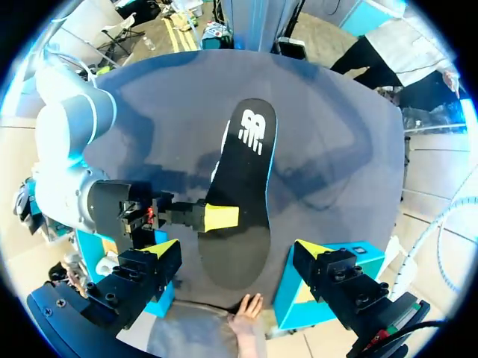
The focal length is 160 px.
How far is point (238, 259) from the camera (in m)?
0.18
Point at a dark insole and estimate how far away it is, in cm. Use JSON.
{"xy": [234, 253], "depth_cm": 17.7}
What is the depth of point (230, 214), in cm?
16.8
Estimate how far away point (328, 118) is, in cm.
42.4
